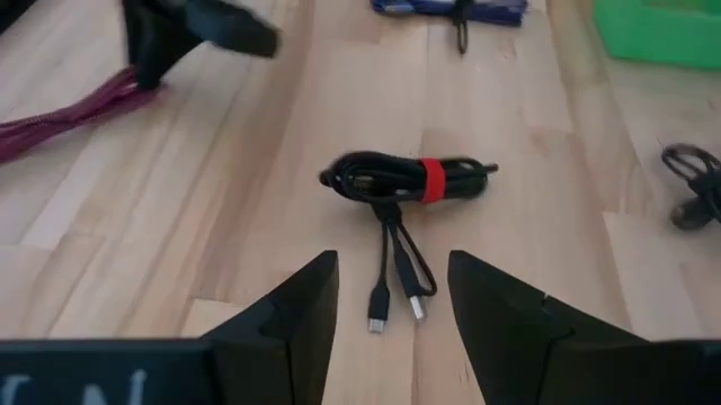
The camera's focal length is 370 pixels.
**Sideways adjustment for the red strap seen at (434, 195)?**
Close to 36 millimetres right.

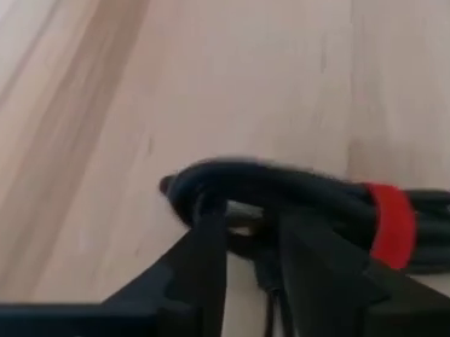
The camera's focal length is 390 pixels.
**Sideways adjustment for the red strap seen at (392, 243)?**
Close to 40 millimetres right.

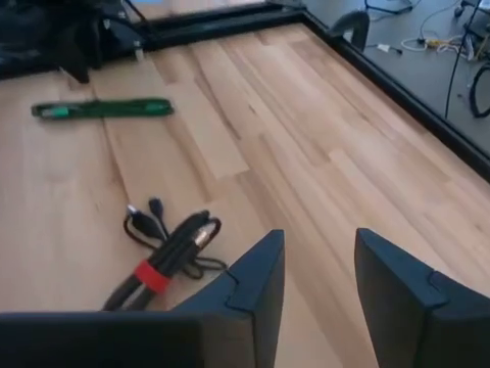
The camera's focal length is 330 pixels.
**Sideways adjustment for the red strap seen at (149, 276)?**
Close to 124 millimetres left.

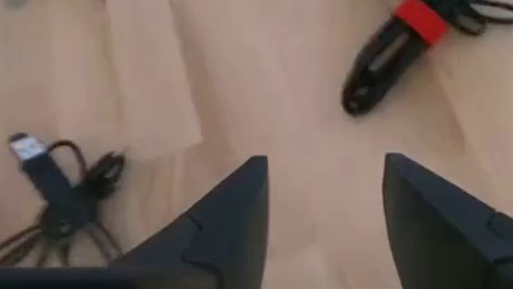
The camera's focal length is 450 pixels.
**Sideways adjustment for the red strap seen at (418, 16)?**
Close to 59 millimetres right.

